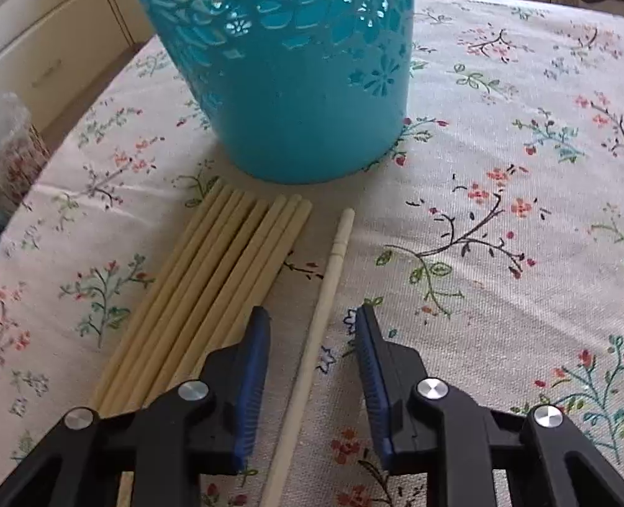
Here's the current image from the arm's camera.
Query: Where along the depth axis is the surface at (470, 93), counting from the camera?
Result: 18.8 cm from the camera.
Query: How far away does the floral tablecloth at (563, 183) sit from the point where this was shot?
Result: Maybe 14.4 cm.
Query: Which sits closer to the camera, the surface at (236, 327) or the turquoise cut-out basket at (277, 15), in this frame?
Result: The turquoise cut-out basket at (277, 15), by the look of it.
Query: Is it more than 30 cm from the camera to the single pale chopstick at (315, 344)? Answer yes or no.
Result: no
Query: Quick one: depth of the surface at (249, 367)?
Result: Estimated at 9.1 cm.
